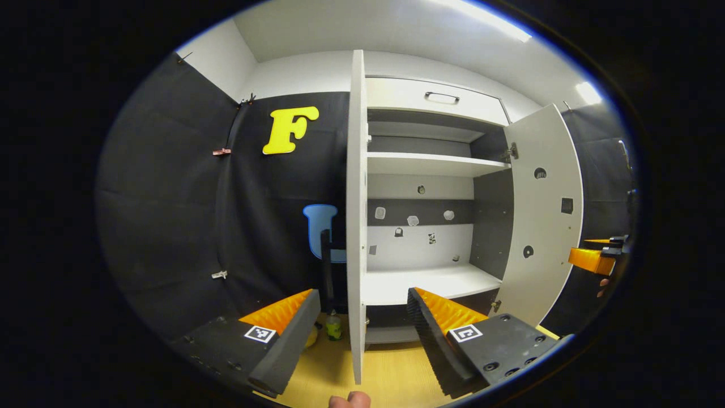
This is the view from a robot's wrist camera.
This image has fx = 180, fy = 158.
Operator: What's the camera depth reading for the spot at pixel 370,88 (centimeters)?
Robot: 39.8
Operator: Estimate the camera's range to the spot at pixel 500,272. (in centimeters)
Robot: 42.6
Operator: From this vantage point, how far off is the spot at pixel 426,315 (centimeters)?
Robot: 9.0
